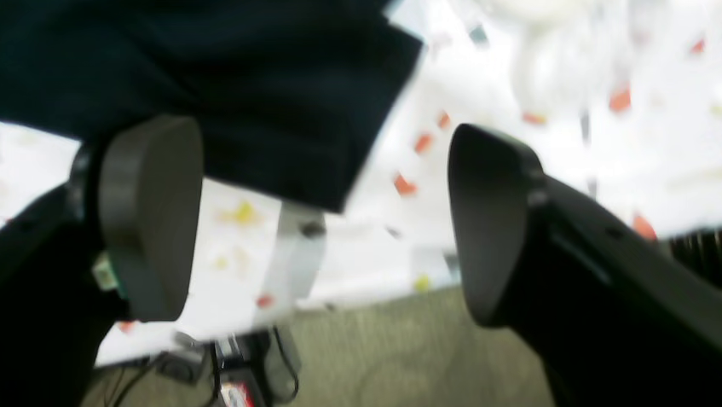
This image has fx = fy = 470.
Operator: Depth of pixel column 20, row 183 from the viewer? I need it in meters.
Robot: Maybe 0.194 m.
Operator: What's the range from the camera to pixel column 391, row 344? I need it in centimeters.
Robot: Roughly 95.9 cm from the viewpoint.
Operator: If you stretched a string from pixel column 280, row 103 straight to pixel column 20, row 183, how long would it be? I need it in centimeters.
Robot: Roughly 12.2 cm.
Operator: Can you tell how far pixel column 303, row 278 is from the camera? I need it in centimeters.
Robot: That's 20.0 cm.
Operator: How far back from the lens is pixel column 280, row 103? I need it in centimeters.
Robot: 19.2 cm from the camera.
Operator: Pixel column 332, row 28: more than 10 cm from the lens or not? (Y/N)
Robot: Y
